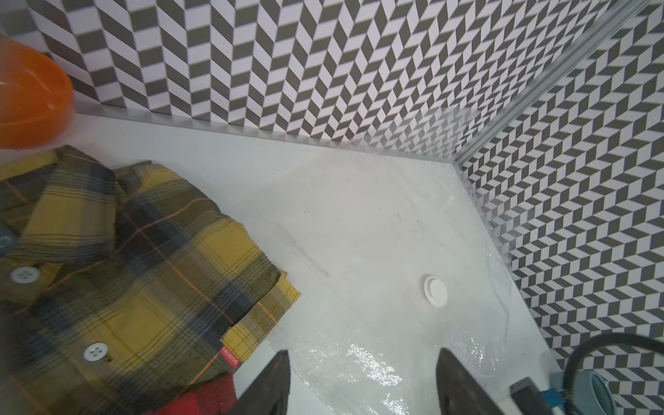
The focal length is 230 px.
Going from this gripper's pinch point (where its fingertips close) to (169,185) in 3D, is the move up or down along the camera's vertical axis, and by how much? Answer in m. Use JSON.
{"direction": "up", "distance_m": 0.081}

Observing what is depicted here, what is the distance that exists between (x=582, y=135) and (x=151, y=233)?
811 mm

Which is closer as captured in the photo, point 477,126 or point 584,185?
point 584,185

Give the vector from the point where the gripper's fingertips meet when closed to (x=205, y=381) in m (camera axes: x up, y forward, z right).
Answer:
(-0.089, 0.110, -0.122)

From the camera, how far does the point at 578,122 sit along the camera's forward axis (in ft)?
1.732

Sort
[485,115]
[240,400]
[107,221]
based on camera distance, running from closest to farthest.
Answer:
[240,400] < [107,221] < [485,115]

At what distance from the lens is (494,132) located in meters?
0.668

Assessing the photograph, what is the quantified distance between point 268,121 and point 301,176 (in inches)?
4.15

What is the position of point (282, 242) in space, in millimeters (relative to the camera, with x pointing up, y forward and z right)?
(-41, 354, -90)

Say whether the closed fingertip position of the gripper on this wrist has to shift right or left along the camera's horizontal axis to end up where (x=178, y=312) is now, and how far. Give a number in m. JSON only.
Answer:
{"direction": "left", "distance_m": 0.150}

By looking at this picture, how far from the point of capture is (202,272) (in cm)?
23.5

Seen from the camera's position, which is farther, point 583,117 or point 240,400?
point 583,117

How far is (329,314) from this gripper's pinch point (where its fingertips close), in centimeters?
25.7

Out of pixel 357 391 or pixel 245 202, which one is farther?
pixel 245 202

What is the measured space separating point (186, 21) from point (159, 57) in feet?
0.181

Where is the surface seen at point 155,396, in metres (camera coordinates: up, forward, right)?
(-0.140, 0.189, -0.153)

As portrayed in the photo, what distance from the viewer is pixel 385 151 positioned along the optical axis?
1.953 feet

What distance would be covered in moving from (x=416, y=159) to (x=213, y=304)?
622 mm

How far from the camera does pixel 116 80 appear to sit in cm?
28.8

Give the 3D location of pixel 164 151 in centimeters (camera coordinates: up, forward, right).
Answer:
(8.3, 32.9, -25.2)

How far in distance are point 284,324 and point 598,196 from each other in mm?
692

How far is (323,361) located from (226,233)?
19.7cm

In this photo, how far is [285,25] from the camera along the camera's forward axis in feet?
0.988

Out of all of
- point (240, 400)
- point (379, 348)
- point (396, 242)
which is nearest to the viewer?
point (240, 400)

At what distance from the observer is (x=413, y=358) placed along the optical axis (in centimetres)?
37.2

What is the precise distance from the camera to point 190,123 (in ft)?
1.175

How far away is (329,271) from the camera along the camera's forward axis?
0.370 m
